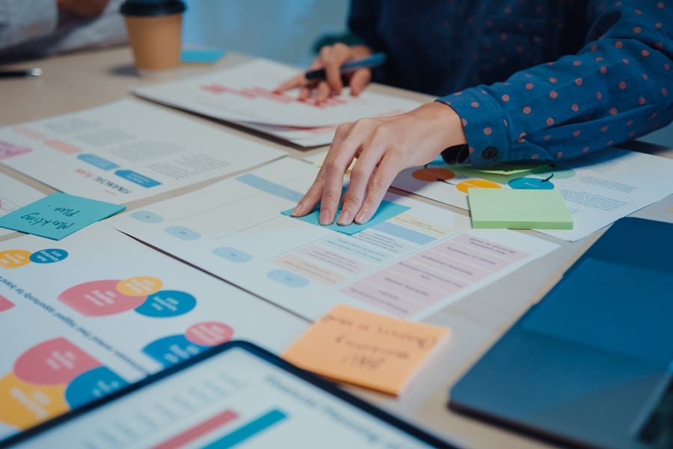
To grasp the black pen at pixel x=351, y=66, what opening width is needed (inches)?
0.4 in
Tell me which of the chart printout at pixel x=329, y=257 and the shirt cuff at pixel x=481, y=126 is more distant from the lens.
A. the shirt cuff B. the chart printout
A
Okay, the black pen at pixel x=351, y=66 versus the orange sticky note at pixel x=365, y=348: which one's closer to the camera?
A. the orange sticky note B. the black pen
A
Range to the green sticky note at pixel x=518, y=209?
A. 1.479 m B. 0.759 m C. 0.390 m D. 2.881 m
B
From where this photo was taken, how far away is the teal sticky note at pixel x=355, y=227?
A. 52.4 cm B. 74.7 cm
B
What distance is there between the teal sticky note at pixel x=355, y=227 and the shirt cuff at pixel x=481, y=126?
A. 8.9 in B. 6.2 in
B
